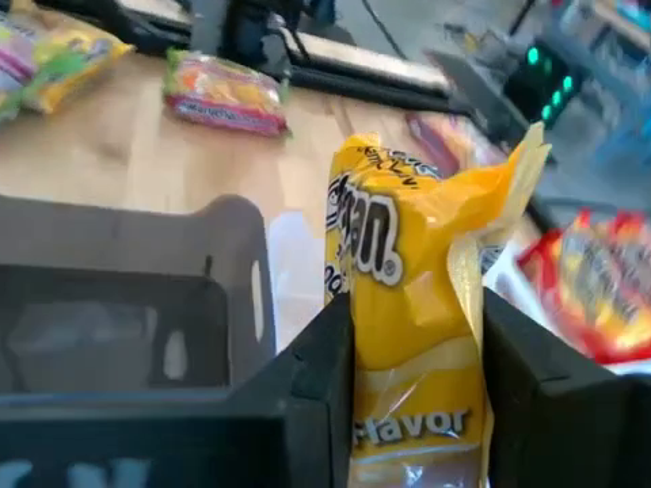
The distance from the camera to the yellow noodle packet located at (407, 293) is 3.2 in.
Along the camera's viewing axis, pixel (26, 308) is 11.2 in out.
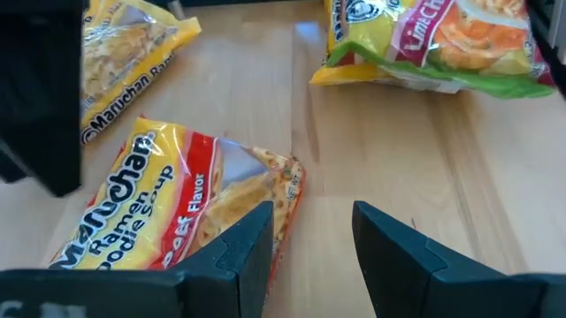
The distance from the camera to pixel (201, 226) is 5.7 in.
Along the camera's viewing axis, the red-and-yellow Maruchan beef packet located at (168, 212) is 5.9 in out.
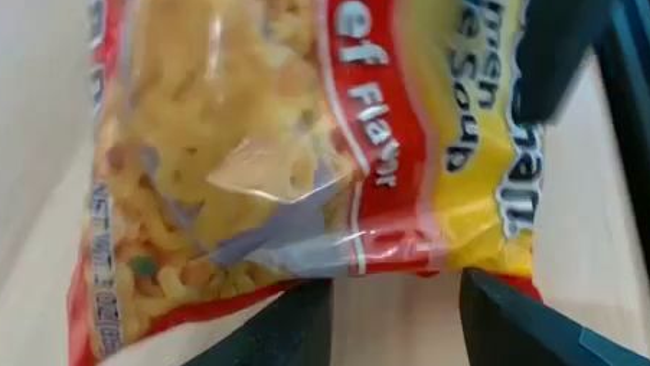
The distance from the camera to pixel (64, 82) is 7.2 in.
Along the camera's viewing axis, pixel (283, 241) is 3.5 in out.
